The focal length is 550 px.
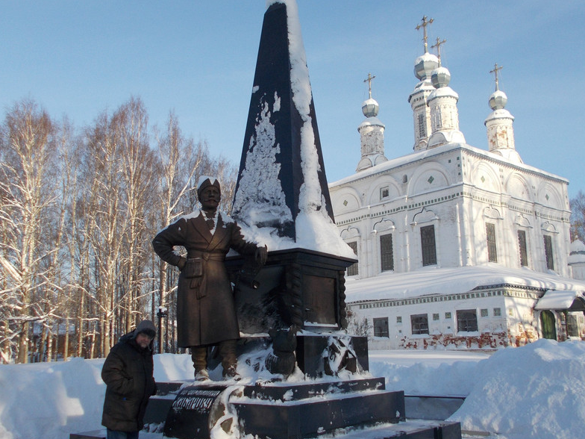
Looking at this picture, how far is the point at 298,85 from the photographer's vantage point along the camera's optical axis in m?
5.52

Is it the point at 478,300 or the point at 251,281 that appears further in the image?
the point at 478,300

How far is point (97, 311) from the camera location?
19.8 m

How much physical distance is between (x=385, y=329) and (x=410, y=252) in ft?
14.4

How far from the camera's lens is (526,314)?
2084cm

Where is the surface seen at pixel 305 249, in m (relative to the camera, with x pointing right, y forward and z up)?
(0.11, 4.71, -0.26)

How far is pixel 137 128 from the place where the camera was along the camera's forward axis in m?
19.2

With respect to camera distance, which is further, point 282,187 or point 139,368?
point 282,187

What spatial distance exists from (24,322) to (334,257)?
1436 cm

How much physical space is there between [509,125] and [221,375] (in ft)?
97.1

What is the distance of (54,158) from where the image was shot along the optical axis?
2009cm

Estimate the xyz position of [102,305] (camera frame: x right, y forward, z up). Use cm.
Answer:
(-587, 1689, -266)

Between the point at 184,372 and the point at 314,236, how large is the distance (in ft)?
20.4

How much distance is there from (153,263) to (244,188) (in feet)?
55.3

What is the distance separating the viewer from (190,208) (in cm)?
2120

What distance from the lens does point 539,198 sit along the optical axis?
28.4 meters

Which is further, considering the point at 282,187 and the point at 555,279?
the point at 555,279

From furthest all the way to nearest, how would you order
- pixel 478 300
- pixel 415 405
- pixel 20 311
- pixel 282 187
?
pixel 478 300, pixel 20 311, pixel 415 405, pixel 282 187

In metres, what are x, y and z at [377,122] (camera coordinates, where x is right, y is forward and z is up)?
(5.01, 32.48, 5.72)

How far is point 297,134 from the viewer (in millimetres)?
5361

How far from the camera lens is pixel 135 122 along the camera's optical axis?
19240mm

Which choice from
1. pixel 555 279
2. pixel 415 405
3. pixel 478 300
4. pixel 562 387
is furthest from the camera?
pixel 555 279

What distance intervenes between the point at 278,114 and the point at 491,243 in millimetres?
21917
